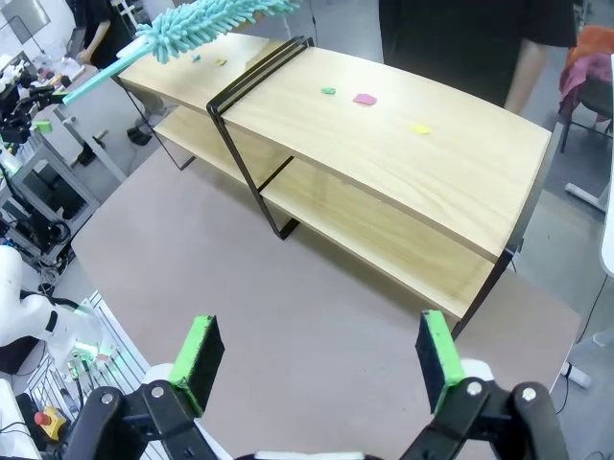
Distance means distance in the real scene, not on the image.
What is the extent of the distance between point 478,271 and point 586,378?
1240mm

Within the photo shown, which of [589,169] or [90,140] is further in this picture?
[90,140]

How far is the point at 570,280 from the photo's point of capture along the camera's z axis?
1.292 m

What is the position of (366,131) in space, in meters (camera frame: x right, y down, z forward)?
(0.067, -0.121, 0.379)

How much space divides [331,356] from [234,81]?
47.9cm

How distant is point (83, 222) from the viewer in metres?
2.039

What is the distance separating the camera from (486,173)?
31.8cm

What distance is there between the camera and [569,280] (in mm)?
1296

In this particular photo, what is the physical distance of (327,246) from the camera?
0.705m

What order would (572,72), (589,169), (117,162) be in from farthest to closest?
(117,162) > (589,169) > (572,72)

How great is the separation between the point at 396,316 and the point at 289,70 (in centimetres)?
45.3

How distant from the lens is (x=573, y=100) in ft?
4.941

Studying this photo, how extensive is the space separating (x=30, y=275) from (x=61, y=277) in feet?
0.804

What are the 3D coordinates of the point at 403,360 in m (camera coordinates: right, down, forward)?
(0.167, 0.212, 0.560)

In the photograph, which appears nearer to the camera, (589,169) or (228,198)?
(228,198)

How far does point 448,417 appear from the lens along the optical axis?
77 mm

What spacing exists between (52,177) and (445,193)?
2908mm

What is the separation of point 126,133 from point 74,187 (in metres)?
0.889

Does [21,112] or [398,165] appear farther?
[21,112]

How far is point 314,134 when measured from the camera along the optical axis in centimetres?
39.3

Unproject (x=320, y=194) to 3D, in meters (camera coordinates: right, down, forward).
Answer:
(0.023, -0.074, 0.577)

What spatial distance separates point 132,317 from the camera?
0.717 m

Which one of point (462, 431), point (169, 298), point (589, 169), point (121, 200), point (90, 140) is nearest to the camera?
point (462, 431)
